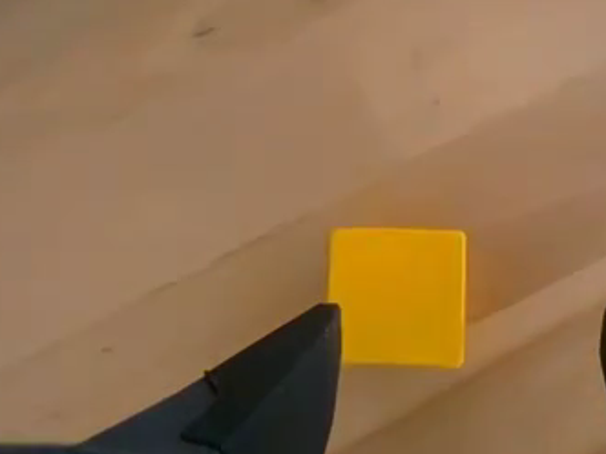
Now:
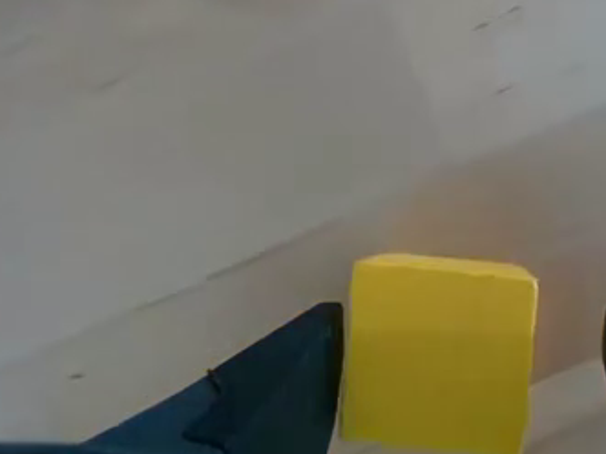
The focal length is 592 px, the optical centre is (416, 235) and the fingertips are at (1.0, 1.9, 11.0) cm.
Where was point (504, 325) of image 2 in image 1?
[444, 270]
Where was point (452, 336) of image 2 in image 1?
[406, 282]
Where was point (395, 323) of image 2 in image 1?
[365, 276]
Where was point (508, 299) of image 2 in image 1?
[445, 252]
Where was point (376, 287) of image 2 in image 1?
[350, 250]
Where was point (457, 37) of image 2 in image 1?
[396, 67]
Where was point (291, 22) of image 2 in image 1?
[266, 61]
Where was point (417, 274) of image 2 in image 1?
[378, 240]
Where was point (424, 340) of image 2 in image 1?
[386, 286]
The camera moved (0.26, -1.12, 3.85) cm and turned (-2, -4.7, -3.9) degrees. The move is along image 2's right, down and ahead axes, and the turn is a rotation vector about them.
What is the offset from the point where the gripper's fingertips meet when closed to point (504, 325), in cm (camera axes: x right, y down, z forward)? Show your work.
In image 1: (444, 270)
Lens distortion: small
Corrected for the turn = (444, 270) rotated by (2, 4.7, 3.9) degrees = (491, 253)
Shift in y = 253 − 325 = -72 px
Pixels from centre = 253 − 235 = 18 px
Depth = (focal length × move down − pixels from centre × move ahead) ÷ shift = (592 × (-1.12) − 18 × 3.85) ÷ (-72) = (-663.04 − 69.3) ÷ (-72) = -732.34 ÷ (-72) = 10.2 cm
Right of the camera = (x − centre x) × depth ÷ focal length = (504 − 416) × 10.2 ÷ 592 = 1.5 cm
Down from the camera = (y − centre y) × depth ÷ focal length = (325 − 235) × 10.2 ÷ 592 = 1.6 cm
Offset = (right, down, depth) − fingertips = (1.5, 1.6, 10.2) − (1.0, 1.9, 11.0) = (0.5, -0.3, -0.8) cm
Between the fingers? yes
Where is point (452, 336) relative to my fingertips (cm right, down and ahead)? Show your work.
In image 1: (406, 282)
Lens distortion: small
Corrected for the turn = (406, 282) rotated by (2, 4.7, 3.9) degrees = (452, 262)
Shift in y = 262 − 336 = -74 px
Pixels from centre = 262 − 235 = 27 px
Depth = (focal length × move down − pixels from centre × move ahead) ÷ shift = (592 × (-1.12) − 27 × 3.85) ÷ (-74) = (-663.04 − 103.95) ÷ (-74) = -766.99 ÷ (-74) = 10.4 cm
Right of the camera = (x − centre x) × depth ÷ focal length = (452 − 416) × 10.4 ÷ 592 = 0.6 cm
Down from the camera = (y − centre y) × depth ÷ focal length = (336 − 235) × 10.4 ÷ 592 = 1.8 cm
Offset = (right, down, depth) − fingertips = (0.6, 1.8, 10.4) − (1.0, 1.9, 11.0) = (-0.4, -0.1, -0.6) cm
Between the fingers? yes
